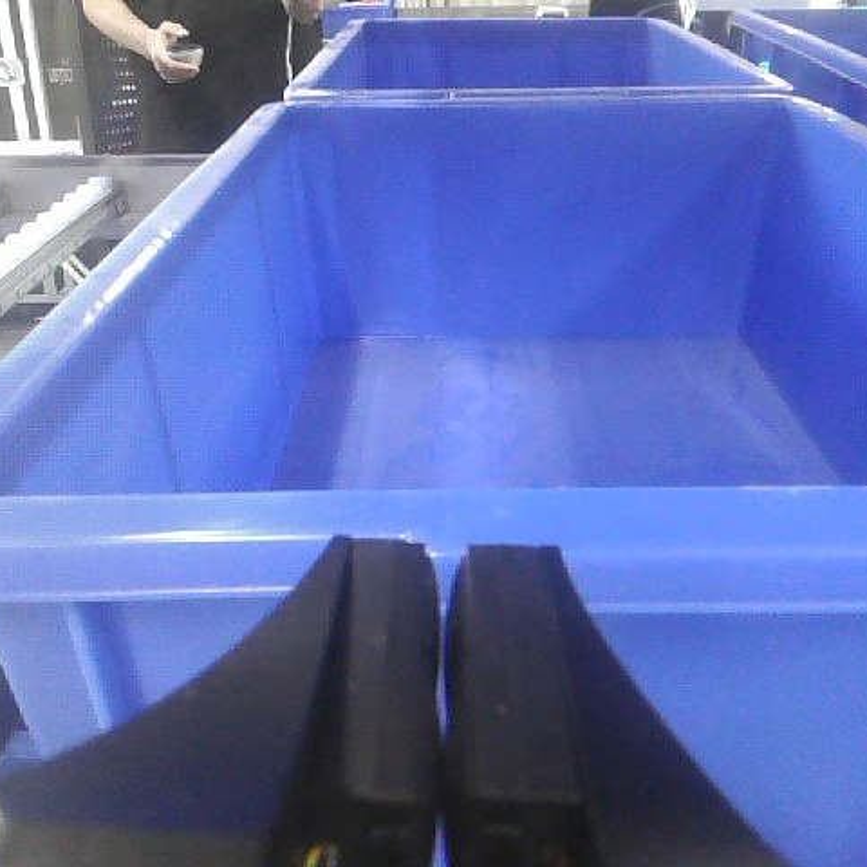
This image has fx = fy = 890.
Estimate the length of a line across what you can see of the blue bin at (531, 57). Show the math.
Physical size ≈ 33.9 cm
Edges: (312, 60), (731, 55)
Size in pixels = √((731 - 312)² + (60 - 55)²) = 419 px
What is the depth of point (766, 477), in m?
0.482
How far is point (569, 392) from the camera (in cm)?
56.9
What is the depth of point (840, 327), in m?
0.479
